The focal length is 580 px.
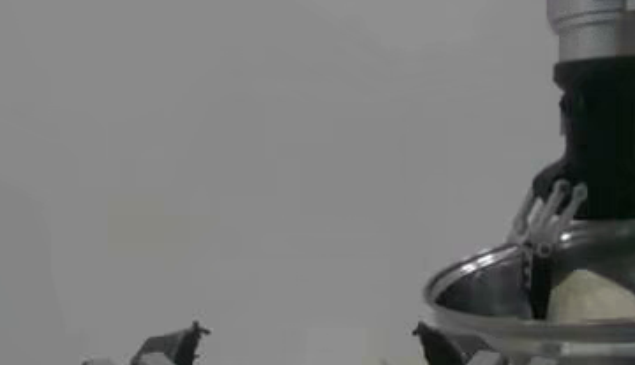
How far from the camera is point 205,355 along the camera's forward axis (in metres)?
0.698

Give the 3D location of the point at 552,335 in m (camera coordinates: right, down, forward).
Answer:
(0.108, 0.071, 0.271)

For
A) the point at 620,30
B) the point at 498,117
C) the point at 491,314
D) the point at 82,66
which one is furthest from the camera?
the point at 498,117

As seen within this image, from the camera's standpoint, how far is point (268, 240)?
70.3cm

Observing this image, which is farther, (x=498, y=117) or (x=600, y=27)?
(x=498, y=117)

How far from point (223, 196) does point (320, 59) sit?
0.662 ft

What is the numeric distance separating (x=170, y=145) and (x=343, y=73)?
0.737ft

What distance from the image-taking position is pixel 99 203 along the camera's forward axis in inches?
26.52

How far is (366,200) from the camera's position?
0.717 metres

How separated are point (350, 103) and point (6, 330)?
496mm

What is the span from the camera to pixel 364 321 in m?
0.721

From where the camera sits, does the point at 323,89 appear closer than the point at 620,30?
No

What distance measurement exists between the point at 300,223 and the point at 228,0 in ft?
0.909

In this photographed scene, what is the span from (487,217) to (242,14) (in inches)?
15.27

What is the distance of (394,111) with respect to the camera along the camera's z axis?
2.355ft

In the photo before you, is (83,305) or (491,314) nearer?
(491,314)

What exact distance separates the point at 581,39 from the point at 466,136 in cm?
35.7

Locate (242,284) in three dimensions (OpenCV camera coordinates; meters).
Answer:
(-0.093, 0.125, 0.700)

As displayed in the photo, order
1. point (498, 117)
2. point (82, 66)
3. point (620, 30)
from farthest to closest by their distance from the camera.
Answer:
point (498, 117), point (82, 66), point (620, 30)

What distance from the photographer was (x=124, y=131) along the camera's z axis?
26.55 inches

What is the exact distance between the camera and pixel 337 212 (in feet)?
2.338

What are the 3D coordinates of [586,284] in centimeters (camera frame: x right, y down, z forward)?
(18.9, 7.3, 42.0)

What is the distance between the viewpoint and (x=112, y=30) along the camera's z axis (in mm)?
668
